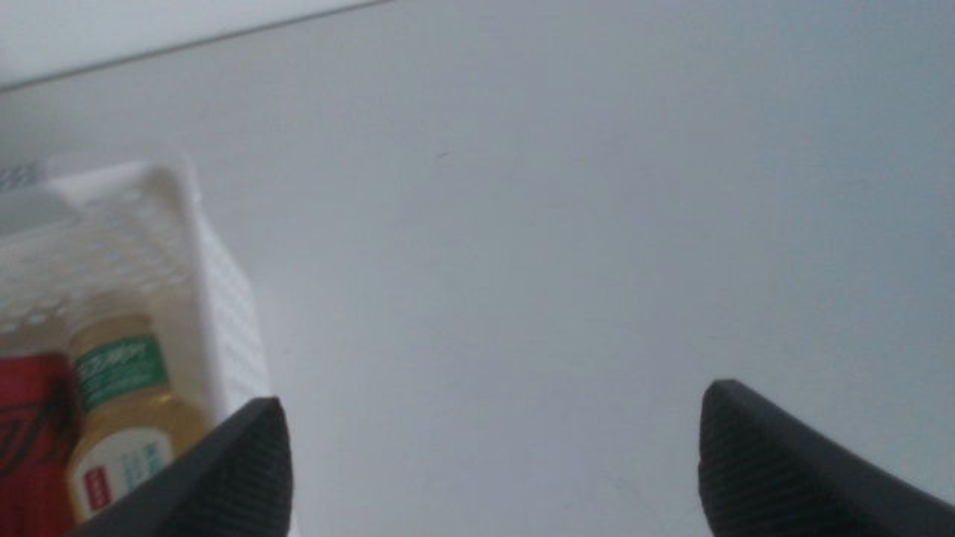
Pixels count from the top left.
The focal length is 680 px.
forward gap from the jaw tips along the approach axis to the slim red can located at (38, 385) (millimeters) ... 198
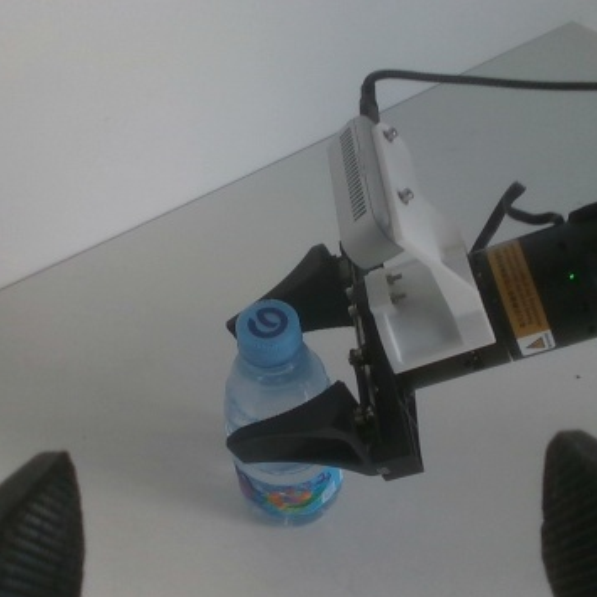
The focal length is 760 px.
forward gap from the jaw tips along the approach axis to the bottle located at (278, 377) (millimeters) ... 239
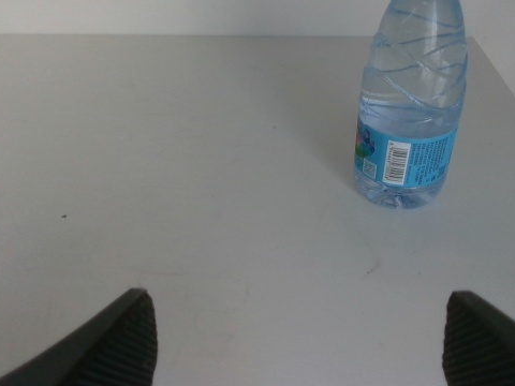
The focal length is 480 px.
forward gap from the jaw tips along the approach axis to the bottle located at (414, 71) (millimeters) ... 194
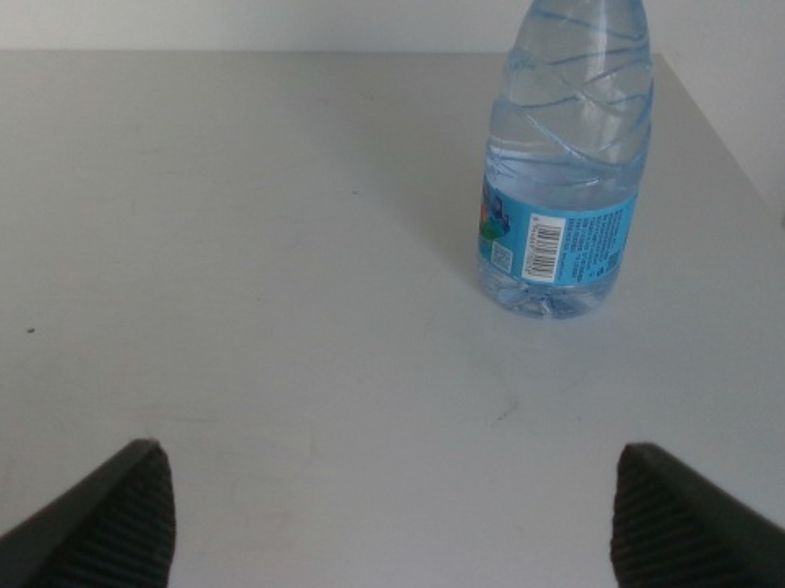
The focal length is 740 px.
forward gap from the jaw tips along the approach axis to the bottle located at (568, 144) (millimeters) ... 193
